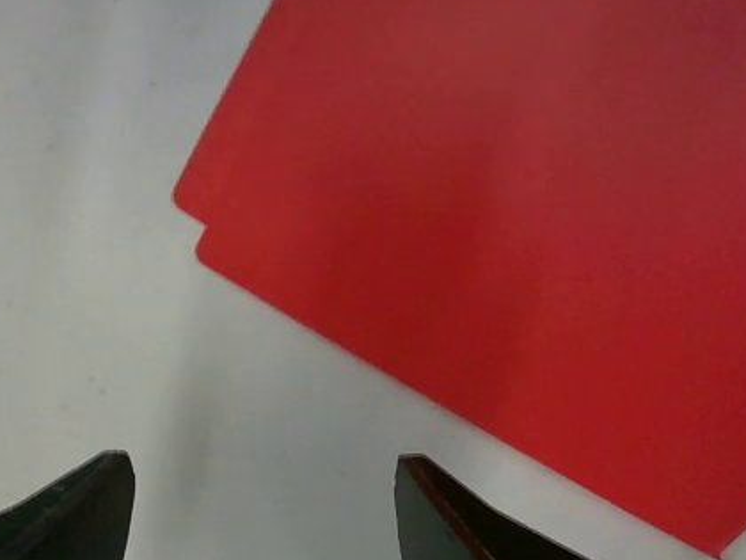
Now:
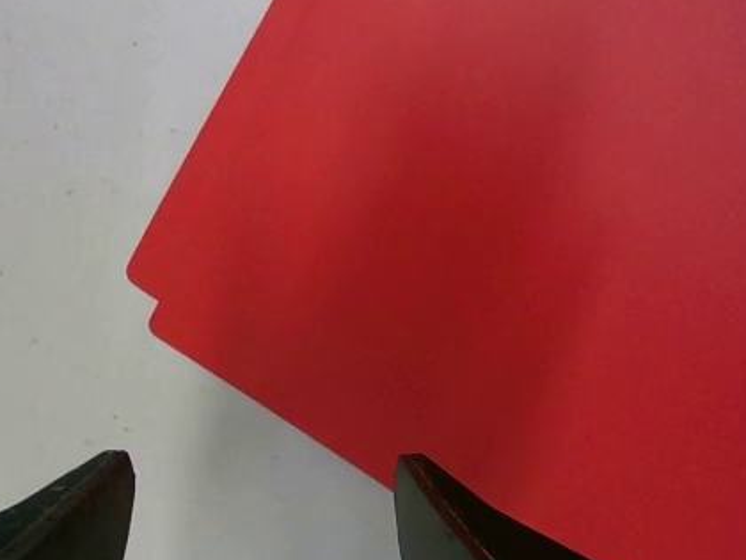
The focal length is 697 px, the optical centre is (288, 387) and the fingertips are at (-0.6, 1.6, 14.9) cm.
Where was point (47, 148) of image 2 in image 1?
[31, 103]
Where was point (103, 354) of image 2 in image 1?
[84, 314]
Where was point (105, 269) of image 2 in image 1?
[89, 225]
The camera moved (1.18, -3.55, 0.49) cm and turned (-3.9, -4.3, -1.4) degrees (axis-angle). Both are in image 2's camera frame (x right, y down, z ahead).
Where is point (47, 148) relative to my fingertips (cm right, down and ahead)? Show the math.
In image 1: (31, 103)
Lens distortion: small
Corrected for the turn = (31, 103) rotated by (3.9, 4.3, 1.4) degrees = (90, 48)
Parallax in y = 48 - 148 = -100 px
Pixels from centre = 48 - 387 = -339 px
Depth = (focal length * move down - pixels from centre * move ahead) / parallax = (697 * (-3.55) - (-339) * 0.49) / (-100) = (-2474.35 - (-166.11)) / (-100) = -2308.24 / (-100) = 23.1 cm
Right of the camera: about -8.1 cm
Down from the camera: about -8.0 cm
From the fingertips = (right, down, depth) - fingertips = (-8.1, -8.0, 23.1) - (-0.6, 1.6, 14.9) = (-7.5, -9.6, 8.2) cm
Between the fingers? no
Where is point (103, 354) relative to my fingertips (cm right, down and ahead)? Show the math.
In image 1: (84, 314)
Lens distortion: small
Corrected for the turn = (84, 314) rotated by (3.9, 4.3, 1.4) degrees = (140, 263)
Parallax in y = 263 - 354 = -91 px
Pixels from centre = 263 - 387 = -124 px
Depth = (focal length * move down - pixels from centre * move ahead) / parallax = (697 * (-3.55) - (-124) * 0.49) / (-91) = (-2474.35 - (-60.76)) / (-91) = -2413.59 / (-91) = 26.5 cm
Right of the camera = (x - centre x) * depth / focal length = (103 - 288) * 26.5 / 697 = -7.0 cm
Down from the camera = (y - centre y) * depth / focal length = (354 - 387) * 26.5 / 697 = -1.3 cm
From the fingertips = (right, down, depth) - fingertips = (-7.0, -1.3, 26.5) - (-0.6, 1.6, 14.9) = (-6.4, -2.9, 11.6) cm
Between the fingers? no
